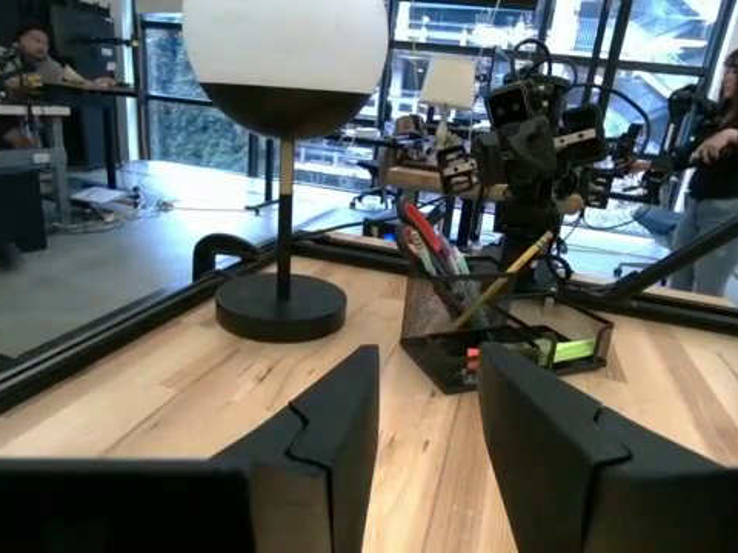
How far away does the spot at pixel (116, 76) sit from the point where this was shot?
4.48 meters
Give me the range from the camera to the table at (354, 400).
0.08 meters
Camera distance of the spot at pixel (500, 169)?
0.55 meters
the depth at the spot at pixel (577, 361)?
0.53 meters
is the camera less than 1.9 meters away from the spot at pixel (638, 69)
(yes/no)
No
How far back from the lens is the spot at pixel (91, 271)?
3.03 meters
From where the camera stands, is the spot at pixel (34, 178) or the spot at pixel (388, 177) closer?
The spot at pixel (388, 177)
